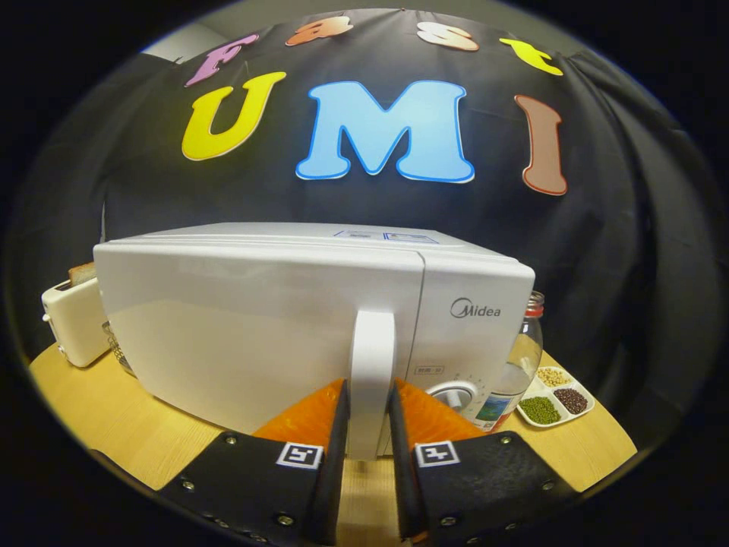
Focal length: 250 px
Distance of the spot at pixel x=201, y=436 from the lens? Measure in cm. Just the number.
17.8
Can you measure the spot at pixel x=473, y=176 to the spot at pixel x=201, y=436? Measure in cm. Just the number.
63.8
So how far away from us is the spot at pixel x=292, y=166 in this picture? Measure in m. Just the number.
0.461
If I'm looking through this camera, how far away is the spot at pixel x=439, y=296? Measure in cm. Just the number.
12.2
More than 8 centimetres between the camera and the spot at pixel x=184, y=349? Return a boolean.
True
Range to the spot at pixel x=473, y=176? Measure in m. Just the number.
0.417
